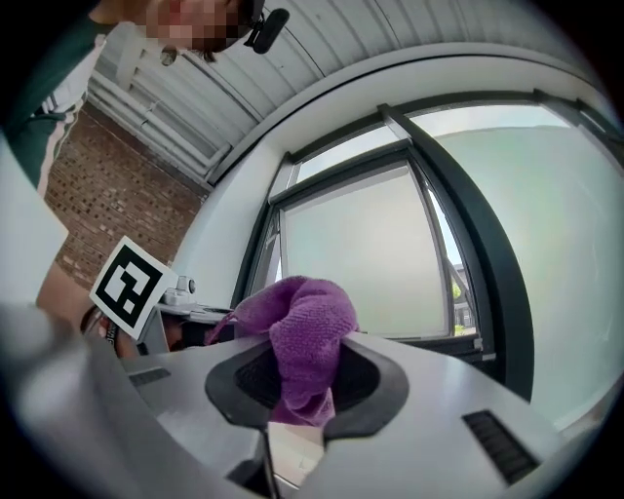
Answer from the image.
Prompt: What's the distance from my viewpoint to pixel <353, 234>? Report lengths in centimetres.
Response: About 65 cm from the camera.

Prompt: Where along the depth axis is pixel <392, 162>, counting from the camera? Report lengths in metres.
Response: Its depth is about 0.54 m.

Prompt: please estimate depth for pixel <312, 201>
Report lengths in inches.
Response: I'd say 32 in.

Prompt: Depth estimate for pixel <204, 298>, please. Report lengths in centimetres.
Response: Approximately 52 cm.

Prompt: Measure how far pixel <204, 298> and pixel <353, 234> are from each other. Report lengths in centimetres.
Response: 70 cm or so.

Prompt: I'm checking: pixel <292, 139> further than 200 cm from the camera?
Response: No.

